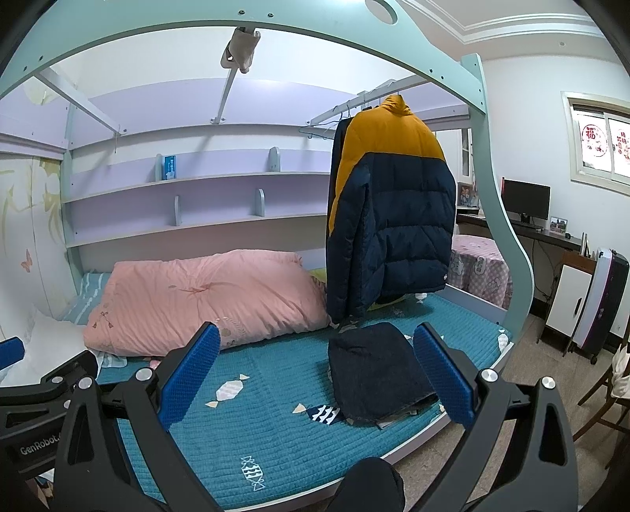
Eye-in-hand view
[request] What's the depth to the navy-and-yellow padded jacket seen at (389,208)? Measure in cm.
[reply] 80.0 centimetres
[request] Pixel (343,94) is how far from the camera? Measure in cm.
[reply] 137.1 centimetres
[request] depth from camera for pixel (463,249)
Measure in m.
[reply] 1.046 metres
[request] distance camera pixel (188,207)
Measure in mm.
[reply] 1152 millimetres
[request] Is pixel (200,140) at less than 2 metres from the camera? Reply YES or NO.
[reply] YES
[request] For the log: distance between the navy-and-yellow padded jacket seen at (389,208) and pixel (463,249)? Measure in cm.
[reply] 54.8 centimetres
